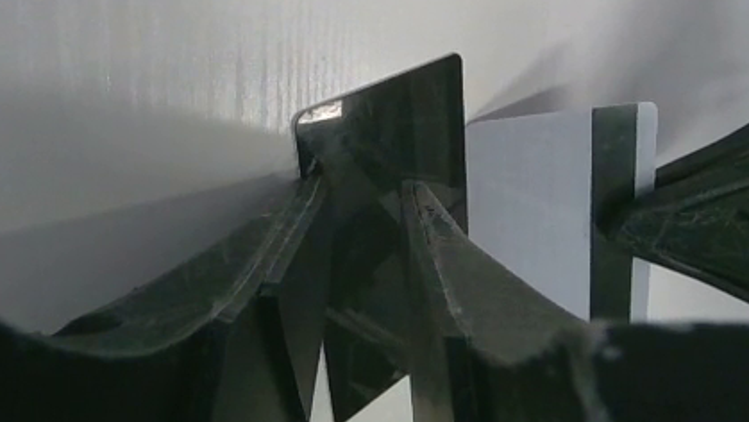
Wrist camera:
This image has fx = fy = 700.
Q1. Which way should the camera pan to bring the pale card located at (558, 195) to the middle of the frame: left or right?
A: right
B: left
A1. A

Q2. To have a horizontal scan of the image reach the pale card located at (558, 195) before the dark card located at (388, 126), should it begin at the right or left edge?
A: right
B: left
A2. A

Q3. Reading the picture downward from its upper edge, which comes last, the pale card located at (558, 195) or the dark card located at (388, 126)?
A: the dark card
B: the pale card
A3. B

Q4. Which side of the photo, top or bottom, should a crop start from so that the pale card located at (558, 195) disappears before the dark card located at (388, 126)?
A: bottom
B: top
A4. A

